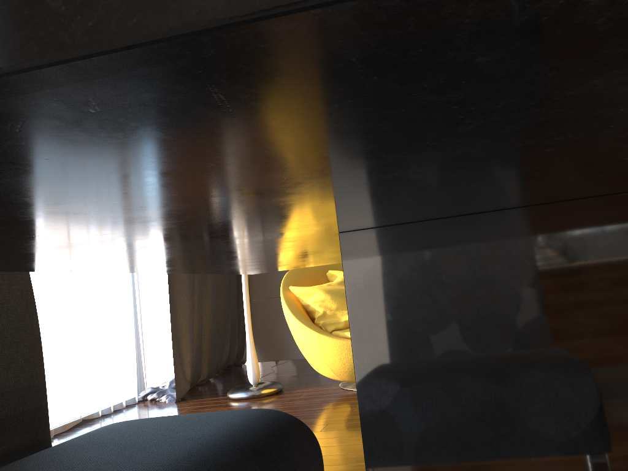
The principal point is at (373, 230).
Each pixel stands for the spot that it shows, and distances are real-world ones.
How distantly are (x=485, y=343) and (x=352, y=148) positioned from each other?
36 cm

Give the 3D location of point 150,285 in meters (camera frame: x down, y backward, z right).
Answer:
(0.47, -4.61, -1.90)

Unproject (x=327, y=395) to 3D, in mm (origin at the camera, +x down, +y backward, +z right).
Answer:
(1094, -3576, -307)

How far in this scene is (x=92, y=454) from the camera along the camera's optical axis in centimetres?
68

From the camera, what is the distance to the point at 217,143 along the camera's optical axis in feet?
0.72

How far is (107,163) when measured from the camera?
0.23 metres

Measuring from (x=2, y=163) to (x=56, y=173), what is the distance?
24mm

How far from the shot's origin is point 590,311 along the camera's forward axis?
539 millimetres

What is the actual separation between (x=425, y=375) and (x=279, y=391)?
3.56 meters

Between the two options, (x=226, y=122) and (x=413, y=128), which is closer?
(x=226, y=122)

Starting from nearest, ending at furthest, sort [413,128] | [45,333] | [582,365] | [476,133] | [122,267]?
1. [413,128]
2. [476,133]
3. [582,365]
4. [122,267]
5. [45,333]

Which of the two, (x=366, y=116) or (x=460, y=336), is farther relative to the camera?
(x=460, y=336)

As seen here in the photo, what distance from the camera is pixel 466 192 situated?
42cm

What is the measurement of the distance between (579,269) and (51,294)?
3611mm

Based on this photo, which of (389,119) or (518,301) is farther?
(518,301)

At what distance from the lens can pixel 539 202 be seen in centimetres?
54

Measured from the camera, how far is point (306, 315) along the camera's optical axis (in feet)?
12.1

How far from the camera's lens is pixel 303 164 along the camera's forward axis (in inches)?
10.7

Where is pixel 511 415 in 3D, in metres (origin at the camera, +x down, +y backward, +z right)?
(0.19, -0.55, 0.14)

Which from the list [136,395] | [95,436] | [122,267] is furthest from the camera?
[136,395]

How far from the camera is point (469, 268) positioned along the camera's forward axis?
1.86ft

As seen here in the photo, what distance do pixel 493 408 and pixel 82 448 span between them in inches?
21.8

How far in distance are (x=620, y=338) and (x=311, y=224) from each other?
323 millimetres
